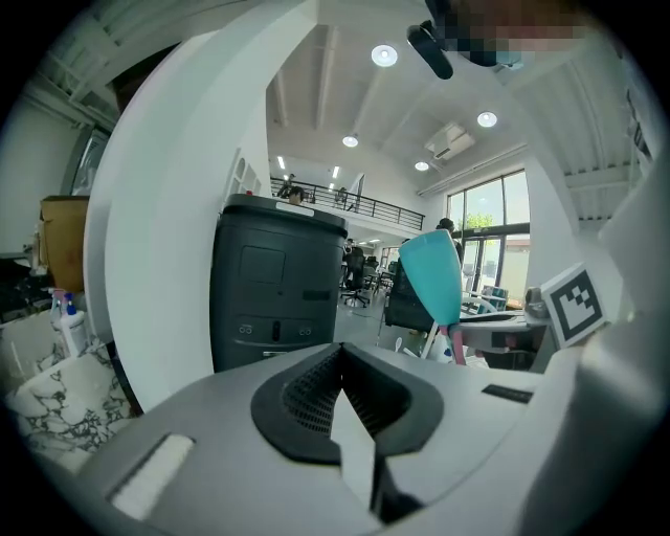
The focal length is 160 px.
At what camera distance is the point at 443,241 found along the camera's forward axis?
18.6cm

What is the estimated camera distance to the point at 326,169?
524.6cm

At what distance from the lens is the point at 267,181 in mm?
2807

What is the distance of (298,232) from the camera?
0.576 meters

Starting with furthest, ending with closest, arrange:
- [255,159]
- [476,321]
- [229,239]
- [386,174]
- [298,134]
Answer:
[386,174] → [298,134] → [255,159] → [229,239] → [476,321]

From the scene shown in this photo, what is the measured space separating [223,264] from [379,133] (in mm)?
6092

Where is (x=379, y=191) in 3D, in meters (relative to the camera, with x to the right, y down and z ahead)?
(1.637, -2.898, 5.648)

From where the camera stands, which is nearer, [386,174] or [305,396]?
[305,396]

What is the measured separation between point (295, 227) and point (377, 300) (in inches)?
128.82

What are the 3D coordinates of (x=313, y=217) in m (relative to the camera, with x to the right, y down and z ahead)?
(-0.081, -0.170, 0.531)

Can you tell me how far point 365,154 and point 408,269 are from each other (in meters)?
6.382

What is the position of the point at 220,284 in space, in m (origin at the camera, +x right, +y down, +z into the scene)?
(-0.420, 0.065, 0.495)

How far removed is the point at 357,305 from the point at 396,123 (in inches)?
210.64

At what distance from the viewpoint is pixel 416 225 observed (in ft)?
20.361

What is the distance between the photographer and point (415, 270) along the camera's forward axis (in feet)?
0.679

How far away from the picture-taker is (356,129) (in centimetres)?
415.6

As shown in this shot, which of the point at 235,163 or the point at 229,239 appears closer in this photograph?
the point at 229,239

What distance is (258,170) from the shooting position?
208.6cm

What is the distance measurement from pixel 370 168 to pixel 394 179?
42.69 inches

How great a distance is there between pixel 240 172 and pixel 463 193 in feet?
22.773

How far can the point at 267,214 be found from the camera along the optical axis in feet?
1.654

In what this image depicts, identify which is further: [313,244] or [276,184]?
[276,184]

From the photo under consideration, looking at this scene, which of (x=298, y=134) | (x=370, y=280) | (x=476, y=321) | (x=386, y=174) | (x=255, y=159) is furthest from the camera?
(x=386, y=174)
